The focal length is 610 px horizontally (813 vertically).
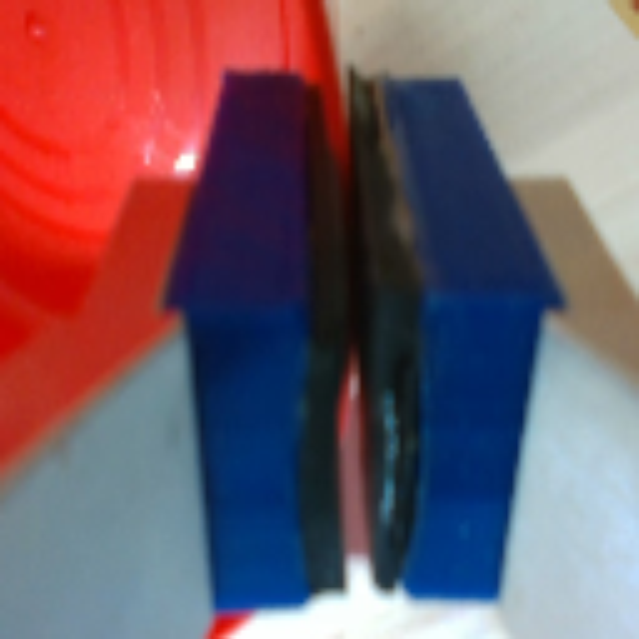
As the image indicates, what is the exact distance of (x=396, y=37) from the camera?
23.1cm

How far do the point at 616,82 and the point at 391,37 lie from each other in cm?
9.2

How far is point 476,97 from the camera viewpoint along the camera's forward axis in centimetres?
24.5

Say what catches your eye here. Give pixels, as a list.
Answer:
- orange-red bowl [102, 177]

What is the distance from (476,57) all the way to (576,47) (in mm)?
38

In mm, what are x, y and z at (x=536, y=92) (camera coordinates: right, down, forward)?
(85, -67, 245)

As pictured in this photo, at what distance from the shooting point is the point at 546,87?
0.802 feet

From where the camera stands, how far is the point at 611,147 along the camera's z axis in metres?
0.258

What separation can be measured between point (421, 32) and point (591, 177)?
0.299ft

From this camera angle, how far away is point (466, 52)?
236 mm

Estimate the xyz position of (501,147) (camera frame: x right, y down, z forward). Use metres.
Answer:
(0.075, -0.053, 0.256)

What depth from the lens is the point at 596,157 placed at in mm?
260

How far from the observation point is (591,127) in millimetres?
254

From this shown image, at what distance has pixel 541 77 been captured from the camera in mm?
242
